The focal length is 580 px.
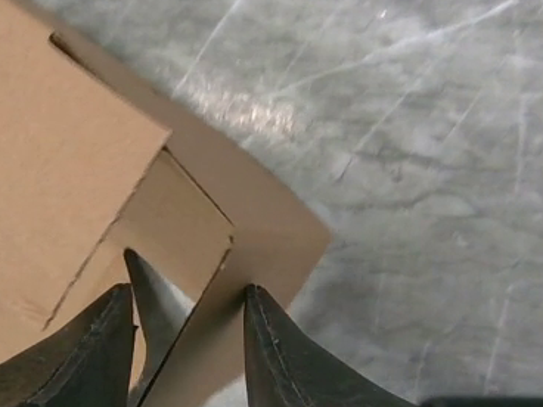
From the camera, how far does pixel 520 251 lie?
213 millimetres

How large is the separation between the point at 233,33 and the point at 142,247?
9.5 cm

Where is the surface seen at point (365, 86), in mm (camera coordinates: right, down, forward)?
(35, -44, 226)

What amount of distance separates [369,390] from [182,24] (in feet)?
0.634

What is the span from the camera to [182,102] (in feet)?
0.785

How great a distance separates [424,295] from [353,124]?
0.069 m

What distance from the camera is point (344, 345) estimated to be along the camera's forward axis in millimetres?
223

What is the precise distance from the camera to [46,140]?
0.425 feet

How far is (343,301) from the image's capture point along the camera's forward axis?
224mm

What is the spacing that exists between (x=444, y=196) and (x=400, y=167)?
1.9 cm

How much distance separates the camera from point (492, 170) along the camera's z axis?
21.6 cm

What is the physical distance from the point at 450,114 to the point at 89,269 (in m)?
0.157

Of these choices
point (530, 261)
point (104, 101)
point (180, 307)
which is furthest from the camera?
point (180, 307)

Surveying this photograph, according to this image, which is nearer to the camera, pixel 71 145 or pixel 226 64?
pixel 71 145

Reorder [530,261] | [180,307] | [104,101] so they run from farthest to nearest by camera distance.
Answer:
[180,307]
[530,261]
[104,101]

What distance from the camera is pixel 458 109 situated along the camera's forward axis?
8.63 inches

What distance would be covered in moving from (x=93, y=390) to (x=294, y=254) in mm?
99

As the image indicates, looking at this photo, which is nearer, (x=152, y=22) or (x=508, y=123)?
(x=508, y=123)

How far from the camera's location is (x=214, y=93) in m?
0.237

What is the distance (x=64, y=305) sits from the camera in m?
0.245

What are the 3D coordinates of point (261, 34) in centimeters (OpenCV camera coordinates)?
(-0.4, -6.7, 23.4)

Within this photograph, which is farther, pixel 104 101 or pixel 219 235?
pixel 219 235

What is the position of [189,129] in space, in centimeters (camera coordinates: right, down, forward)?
(-2.9, -2.6, 20.1)
